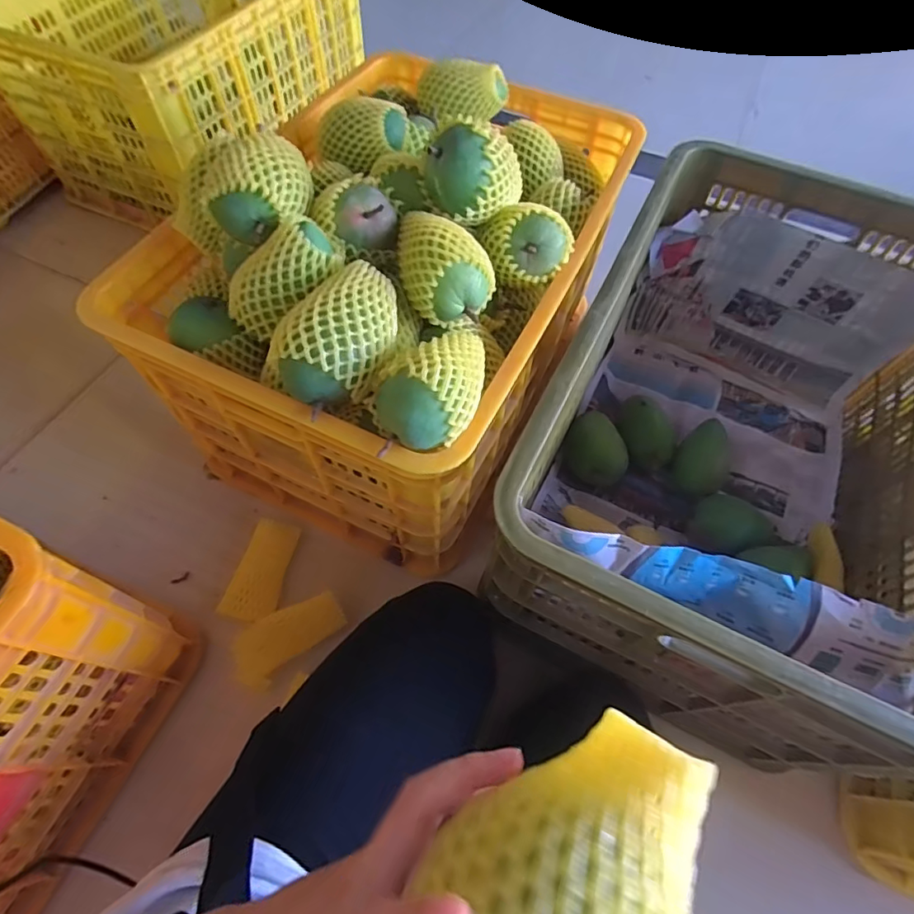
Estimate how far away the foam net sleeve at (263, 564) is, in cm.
64.7
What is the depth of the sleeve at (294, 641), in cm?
59.5
